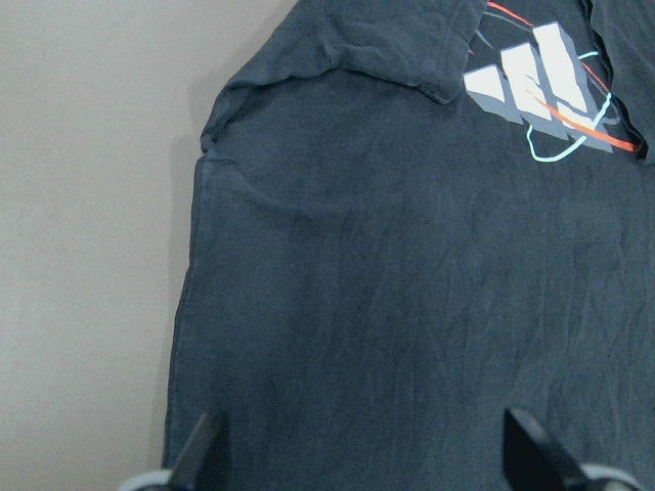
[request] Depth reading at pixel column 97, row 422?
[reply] 0.224 meters
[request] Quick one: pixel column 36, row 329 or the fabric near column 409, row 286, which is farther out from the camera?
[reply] the fabric near column 409, row 286
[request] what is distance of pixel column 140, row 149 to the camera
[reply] 0.255 meters
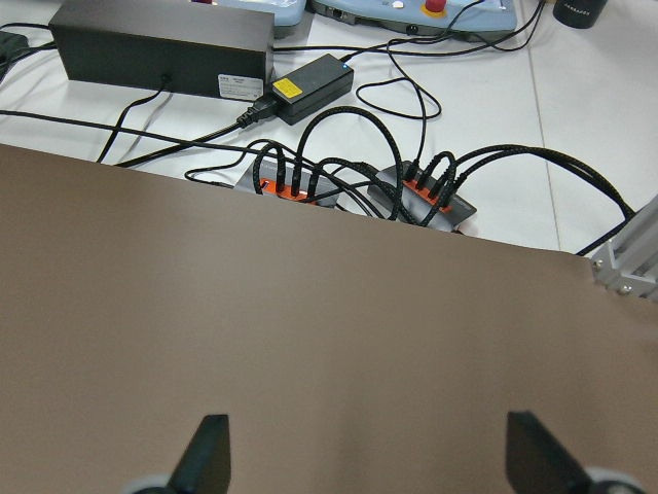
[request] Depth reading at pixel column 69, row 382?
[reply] 0.277 meters
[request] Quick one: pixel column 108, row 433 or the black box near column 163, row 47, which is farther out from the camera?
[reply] the black box near column 163, row 47
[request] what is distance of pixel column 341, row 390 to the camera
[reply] 0.296 meters
